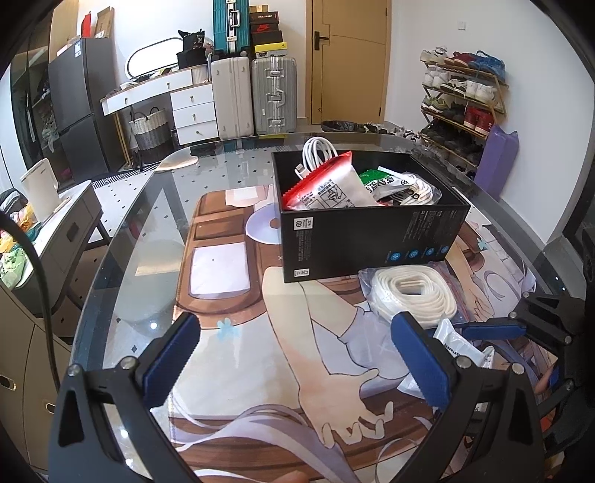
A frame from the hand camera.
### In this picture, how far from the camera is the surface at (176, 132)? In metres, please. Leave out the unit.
1.59

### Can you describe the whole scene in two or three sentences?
A table with a printed cartoon-style mat under clear glass fills the foreground, with a box of small items and a coiled white cable on it. Behind it is a room with suitcases, a white dressing table, a dark fridge and a wooden door. Shelves of shoes stand against the wall on the right.

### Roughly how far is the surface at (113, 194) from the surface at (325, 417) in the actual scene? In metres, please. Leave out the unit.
1.85

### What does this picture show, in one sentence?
It shows a glass-topped table with an illustrated mat, an open box of packets and cables, and dark gripper jaws reaching in from the edges.

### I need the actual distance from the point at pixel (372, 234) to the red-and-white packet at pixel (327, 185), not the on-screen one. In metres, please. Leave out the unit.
0.05

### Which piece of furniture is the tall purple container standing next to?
The shoe rack

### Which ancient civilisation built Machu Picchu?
The Inca

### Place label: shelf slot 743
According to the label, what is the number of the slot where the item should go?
743

